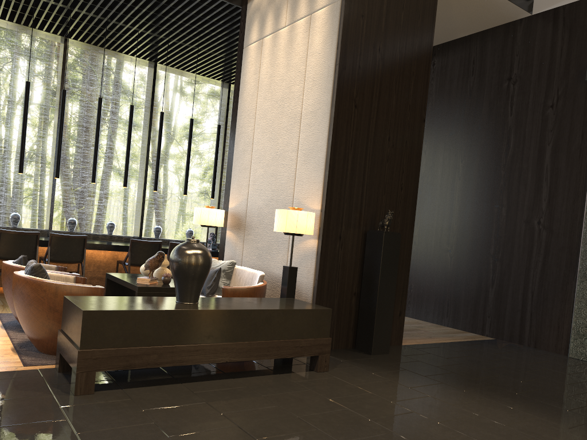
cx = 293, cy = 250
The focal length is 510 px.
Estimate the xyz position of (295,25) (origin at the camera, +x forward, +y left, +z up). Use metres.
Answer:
(5.47, -0.02, 2.42)

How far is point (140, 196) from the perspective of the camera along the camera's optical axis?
9.28 meters

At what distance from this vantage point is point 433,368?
4.61 m

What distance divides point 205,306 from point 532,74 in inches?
209

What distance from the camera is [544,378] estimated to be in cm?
466

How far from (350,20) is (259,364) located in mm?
3289

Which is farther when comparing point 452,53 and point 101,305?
point 452,53

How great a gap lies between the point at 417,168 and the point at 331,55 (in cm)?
151

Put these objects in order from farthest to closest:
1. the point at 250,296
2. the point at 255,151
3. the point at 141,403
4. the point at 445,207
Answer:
the point at 445,207 > the point at 255,151 > the point at 250,296 > the point at 141,403

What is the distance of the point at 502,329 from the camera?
654 centimetres

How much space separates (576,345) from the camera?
18.8ft

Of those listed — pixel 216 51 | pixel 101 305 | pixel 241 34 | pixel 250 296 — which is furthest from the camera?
pixel 216 51

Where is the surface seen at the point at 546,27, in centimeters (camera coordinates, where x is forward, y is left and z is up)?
(631, -315, 277)

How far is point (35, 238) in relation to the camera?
6.45m

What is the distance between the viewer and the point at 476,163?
276 inches

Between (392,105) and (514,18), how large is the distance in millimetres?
2785

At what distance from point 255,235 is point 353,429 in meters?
3.28

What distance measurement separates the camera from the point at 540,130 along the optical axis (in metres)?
6.29

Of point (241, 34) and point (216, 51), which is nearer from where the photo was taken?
point (241, 34)

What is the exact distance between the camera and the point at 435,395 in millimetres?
3789

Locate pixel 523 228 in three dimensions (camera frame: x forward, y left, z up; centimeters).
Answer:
(639, -289, 27)

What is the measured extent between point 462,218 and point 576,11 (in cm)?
281
